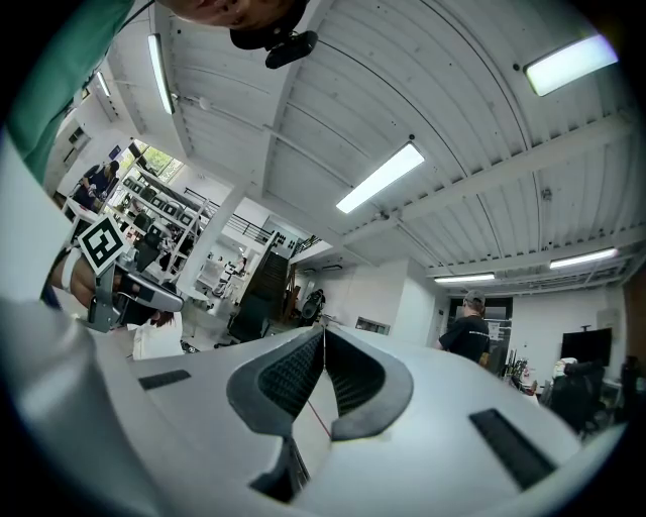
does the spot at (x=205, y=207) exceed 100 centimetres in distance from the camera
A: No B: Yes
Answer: B
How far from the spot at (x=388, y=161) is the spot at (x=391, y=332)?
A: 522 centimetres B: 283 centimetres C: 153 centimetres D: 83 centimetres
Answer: B
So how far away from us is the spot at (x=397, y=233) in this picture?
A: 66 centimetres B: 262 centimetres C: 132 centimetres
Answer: B
